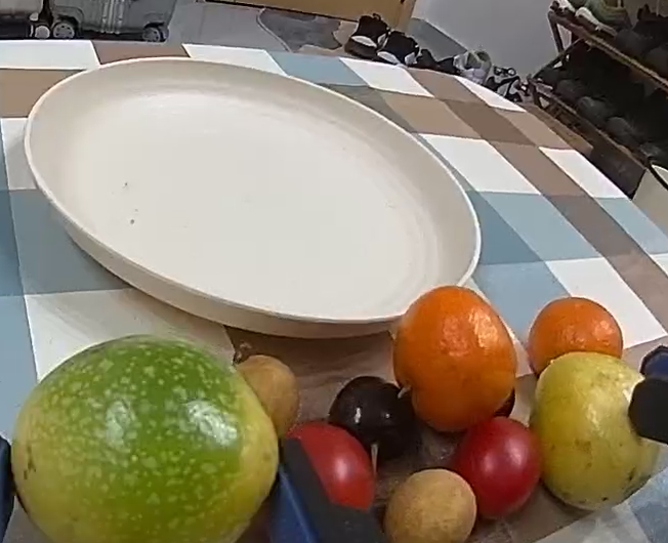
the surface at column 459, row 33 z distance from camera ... 3029mm
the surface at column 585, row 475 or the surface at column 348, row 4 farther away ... The surface at column 348, row 4
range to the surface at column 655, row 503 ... 242mm
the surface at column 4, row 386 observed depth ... 178mm
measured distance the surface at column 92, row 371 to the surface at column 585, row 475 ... 177mm
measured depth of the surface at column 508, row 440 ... 197mm
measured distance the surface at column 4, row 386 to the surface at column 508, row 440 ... 164mm
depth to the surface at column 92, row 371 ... 100mm
